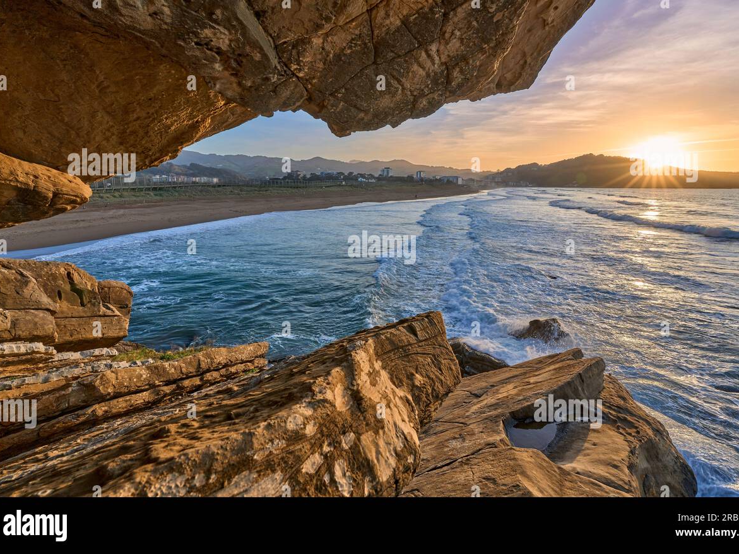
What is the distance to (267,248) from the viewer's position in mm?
27115

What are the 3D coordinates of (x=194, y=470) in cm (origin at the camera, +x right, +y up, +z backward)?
(-113, -126, -224)

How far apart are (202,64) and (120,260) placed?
21.1 meters

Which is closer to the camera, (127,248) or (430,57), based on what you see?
(430,57)

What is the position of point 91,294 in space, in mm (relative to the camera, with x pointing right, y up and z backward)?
(-6727, -431, -8501)

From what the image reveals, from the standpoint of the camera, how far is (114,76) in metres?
6.73

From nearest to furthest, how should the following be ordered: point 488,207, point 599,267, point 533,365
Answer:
point 533,365 → point 599,267 → point 488,207

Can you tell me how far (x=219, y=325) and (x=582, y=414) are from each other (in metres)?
12.5

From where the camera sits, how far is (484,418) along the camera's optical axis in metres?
4.50

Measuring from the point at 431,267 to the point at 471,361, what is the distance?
41.2 feet

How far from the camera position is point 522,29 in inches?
354

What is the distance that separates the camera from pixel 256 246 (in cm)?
2773

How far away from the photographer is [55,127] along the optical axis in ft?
23.1

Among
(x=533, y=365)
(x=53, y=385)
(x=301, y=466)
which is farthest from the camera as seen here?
(x=533, y=365)

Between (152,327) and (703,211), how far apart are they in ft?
230

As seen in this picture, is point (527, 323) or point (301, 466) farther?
point (527, 323)

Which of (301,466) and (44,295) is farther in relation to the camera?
(44,295)

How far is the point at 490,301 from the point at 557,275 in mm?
6158

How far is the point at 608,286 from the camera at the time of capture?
16.5 metres

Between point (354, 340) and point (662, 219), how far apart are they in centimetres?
5264

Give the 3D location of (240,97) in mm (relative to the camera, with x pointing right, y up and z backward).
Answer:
(-2670, 3724, -7152)

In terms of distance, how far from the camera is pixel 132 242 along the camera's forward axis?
2803 centimetres

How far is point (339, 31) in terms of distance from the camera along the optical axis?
6.58 m
